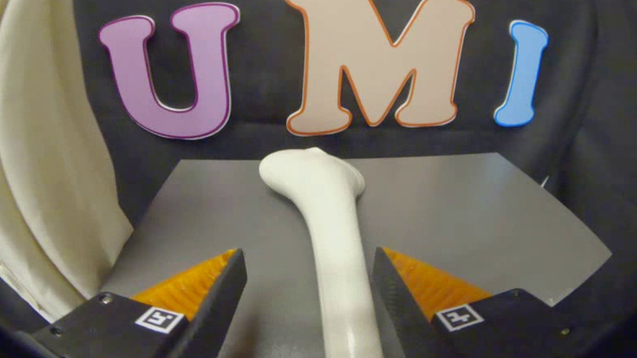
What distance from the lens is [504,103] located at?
1.644ft

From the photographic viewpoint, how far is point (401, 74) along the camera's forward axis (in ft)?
1.444

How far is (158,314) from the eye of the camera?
0.070 meters

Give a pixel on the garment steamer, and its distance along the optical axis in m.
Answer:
(334,236), 0.189 m

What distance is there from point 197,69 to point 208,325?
0.449 meters

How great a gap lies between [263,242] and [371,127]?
0.366 m

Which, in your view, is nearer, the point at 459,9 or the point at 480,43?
the point at 459,9

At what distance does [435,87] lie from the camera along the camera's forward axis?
465mm

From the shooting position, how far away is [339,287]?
0.156 metres

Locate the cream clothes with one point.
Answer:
[26, 154]

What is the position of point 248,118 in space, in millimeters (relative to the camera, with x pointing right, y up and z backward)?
(-130, 127, -471)

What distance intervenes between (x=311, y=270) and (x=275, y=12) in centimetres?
41.8

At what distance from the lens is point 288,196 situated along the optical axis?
0.821ft

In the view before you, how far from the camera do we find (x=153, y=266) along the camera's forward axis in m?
0.189

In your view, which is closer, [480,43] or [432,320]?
[432,320]

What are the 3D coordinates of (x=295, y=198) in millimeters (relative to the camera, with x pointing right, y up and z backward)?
(-21, -21, -238)

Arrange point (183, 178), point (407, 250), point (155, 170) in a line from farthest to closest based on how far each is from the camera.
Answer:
point (155, 170) → point (183, 178) → point (407, 250)

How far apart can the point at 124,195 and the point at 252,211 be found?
514 millimetres

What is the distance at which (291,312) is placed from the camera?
0.169m

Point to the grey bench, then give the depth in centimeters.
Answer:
(482,212), 27.0 centimeters
